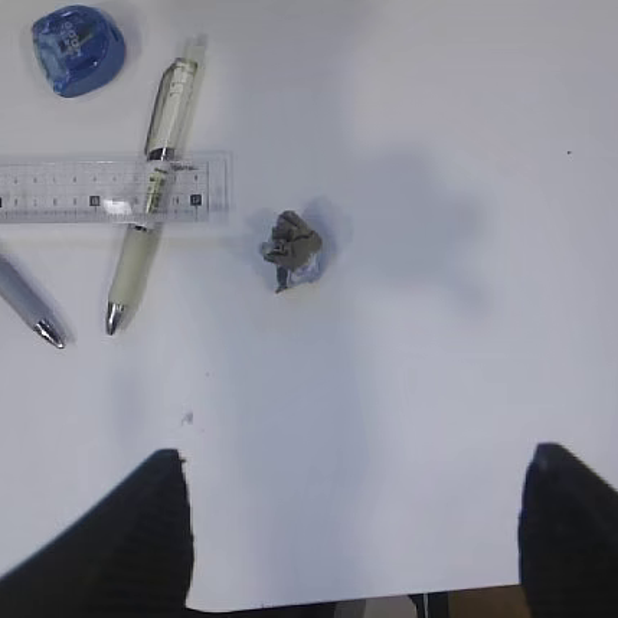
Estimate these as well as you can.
(1) how much further does the gripper need to advance to be level with the blue sharpener
[cm] A rough figure will do. Number only.
Solution: 26
(2) In the approach direction, what's the distance between the fingertips and the ruler in cm? A rough figure will do. Number only.
Solution: 24
(3) How much do the fingers need to go left or right to get in line with the blue sharpener in cm? A rough figure will do. Number only. Count right as positive.
Solution: -12
